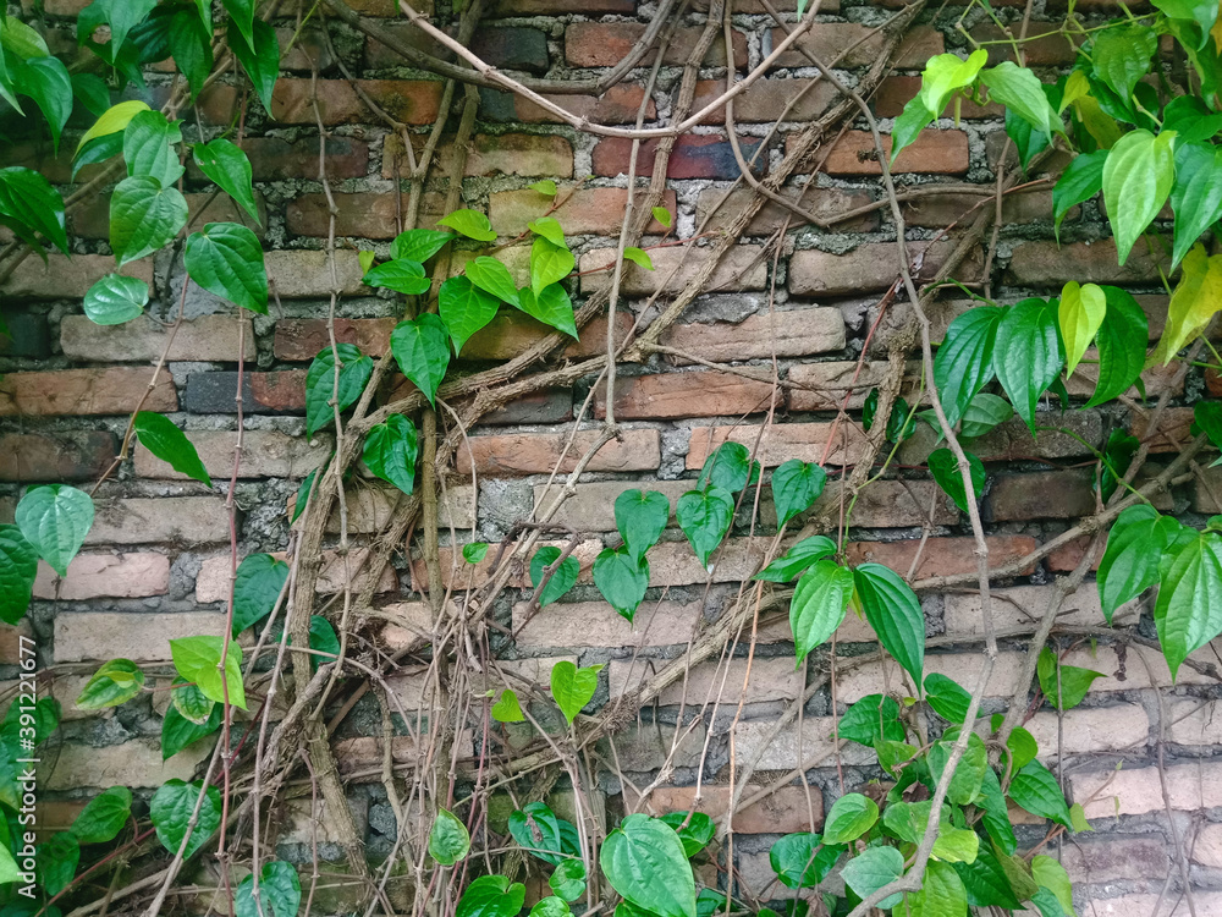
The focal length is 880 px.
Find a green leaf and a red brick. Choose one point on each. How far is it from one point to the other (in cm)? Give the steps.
Green leaf: pixel (1137, 184), depth: about 71.0 cm
Red brick: pixel (551, 448), depth: about 91.9 cm
Gap in the image plane: about 52.7 cm
Depth gap = 91.9 - 71.0 = 20.9 cm
Total distance = sqrt(gap in the image plane^2 + depth gap^2) = sqrt(52.7^2 + 20.9^2) = 56.7 cm
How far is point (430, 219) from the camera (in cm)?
91.8
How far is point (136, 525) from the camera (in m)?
0.896
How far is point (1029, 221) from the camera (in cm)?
94.0
